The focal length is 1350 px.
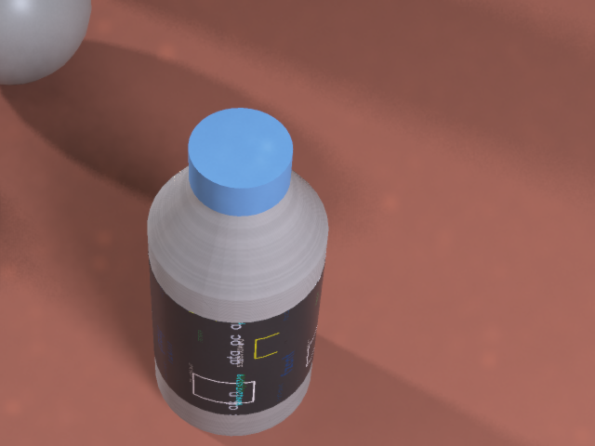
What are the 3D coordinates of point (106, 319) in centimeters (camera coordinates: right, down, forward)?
(-7.0, 3.5, 49.2)

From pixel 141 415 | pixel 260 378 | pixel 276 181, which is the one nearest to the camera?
pixel 276 181

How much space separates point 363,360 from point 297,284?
92 mm

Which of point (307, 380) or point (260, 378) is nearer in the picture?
point (260, 378)

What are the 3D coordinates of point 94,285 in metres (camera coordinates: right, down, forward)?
(-0.076, 0.023, 0.501)

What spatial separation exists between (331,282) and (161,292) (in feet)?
0.348

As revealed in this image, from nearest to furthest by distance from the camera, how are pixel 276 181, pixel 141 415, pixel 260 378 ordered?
pixel 276 181, pixel 260 378, pixel 141 415

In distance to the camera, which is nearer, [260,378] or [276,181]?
[276,181]

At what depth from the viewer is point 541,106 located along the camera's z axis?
1.860 ft

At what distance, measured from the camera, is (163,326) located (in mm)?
432

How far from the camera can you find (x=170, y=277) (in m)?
0.403

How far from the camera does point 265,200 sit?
15.12 inches

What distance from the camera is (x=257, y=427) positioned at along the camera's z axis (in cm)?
46.5

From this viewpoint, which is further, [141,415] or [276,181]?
[141,415]

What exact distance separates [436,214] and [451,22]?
107mm

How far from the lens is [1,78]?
530 mm

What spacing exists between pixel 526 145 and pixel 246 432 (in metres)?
0.176

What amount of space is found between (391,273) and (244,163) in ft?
0.472

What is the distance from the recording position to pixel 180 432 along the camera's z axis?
0.466m

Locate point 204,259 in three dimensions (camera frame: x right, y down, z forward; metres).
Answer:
(-0.027, 0.011, 0.395)

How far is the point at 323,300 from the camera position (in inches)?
19.78

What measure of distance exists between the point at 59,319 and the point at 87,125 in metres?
0.093

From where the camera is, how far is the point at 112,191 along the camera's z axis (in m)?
0.527
